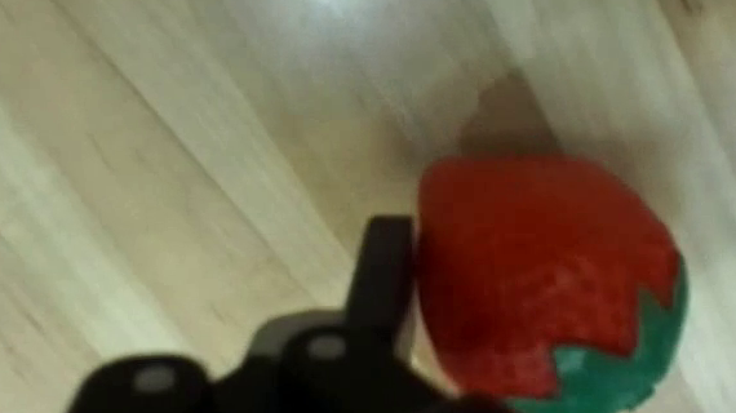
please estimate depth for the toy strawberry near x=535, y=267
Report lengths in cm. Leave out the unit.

13.8

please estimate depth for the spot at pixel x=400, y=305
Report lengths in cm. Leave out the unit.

13.2

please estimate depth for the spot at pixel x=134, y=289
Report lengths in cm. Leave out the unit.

22.6

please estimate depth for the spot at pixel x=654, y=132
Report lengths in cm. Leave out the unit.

16.0

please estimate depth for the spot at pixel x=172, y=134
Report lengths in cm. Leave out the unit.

19.7

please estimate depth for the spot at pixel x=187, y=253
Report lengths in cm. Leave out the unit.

21.4

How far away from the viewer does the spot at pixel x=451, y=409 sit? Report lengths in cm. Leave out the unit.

9.6

